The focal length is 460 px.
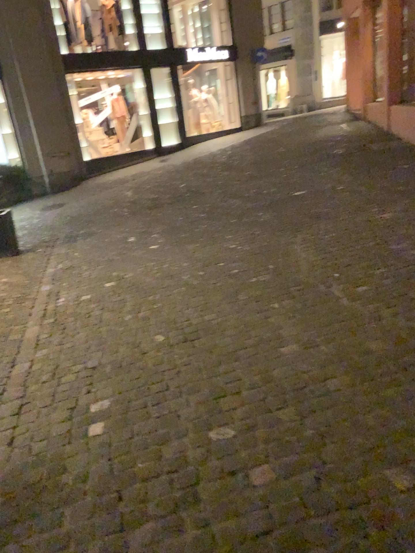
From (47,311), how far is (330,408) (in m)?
2.77

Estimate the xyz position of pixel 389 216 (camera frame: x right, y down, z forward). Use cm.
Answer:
(182, -54, 459)

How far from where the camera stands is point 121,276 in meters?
4.50

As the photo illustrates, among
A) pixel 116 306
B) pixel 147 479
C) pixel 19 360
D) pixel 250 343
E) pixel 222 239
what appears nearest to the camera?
pixel 147 479

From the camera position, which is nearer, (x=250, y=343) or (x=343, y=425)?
(x=343, y=425)

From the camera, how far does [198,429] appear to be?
2.06 meters

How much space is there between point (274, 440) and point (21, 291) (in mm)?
3539

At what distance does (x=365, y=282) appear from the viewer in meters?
3.19

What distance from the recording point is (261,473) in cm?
175

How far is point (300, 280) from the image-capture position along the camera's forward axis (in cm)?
347

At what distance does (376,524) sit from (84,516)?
103cm

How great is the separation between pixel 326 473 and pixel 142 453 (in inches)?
30.4

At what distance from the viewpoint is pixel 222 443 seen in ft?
6.40

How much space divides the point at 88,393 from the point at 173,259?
2.30 meters

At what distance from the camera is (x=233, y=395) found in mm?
2262

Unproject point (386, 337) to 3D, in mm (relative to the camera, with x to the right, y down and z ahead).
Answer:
(972, 359, 2482)

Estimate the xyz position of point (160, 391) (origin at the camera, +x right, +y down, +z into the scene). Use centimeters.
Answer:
(-25, 63, 242)

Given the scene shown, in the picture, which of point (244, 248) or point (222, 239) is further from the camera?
point (222, 239)

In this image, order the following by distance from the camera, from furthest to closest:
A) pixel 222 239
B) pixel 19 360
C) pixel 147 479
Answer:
pixel 222 239, pixel 19 360, pixel 147 479

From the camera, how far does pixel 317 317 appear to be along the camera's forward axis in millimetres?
2855

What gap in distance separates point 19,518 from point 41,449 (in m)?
0.43

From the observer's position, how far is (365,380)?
2.17 meters

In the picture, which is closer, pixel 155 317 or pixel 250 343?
pixel 250 343
